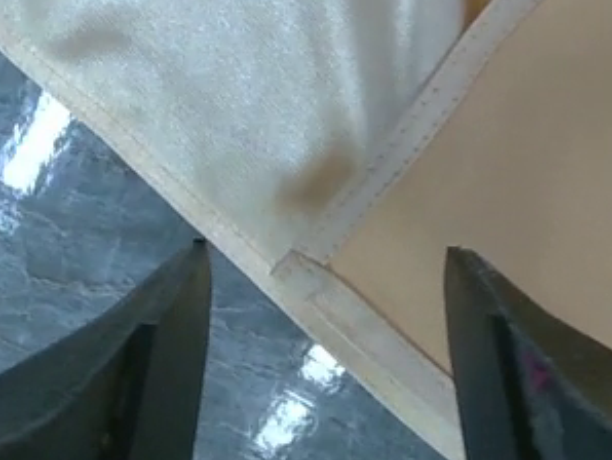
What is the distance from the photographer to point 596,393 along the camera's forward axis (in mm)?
83

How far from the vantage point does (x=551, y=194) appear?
180 millimetres

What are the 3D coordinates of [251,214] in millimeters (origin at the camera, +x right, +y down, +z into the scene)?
(-12, -4, 188)

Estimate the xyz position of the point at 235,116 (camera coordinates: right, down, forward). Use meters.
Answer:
(-0.016, -0.026, 0.182)

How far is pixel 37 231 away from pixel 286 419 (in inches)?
2.98

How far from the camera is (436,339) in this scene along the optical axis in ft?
0.63

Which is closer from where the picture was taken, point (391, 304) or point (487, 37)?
point (487, 37)

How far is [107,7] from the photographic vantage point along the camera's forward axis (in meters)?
0.18

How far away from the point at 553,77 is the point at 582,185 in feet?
0.09

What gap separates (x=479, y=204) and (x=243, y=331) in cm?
6.4

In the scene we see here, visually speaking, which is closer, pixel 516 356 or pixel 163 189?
pixel 516 356

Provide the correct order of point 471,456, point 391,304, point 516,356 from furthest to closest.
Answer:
point 391,304 > point 471,456 > point 516,356

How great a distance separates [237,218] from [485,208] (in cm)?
5.7

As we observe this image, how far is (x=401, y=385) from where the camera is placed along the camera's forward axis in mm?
197

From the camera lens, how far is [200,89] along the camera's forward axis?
0.592ft

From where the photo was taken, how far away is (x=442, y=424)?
0.20 m

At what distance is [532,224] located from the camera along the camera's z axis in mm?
183

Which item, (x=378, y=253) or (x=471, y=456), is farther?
(x=378, y=253)

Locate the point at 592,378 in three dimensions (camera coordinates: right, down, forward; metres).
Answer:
(0.031, 0.016, 0.087)

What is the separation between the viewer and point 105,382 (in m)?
0.09

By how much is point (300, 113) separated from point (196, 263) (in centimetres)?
5.7

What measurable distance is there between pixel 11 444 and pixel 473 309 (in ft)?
0.23

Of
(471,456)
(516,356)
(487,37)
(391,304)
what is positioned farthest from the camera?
(391,304)
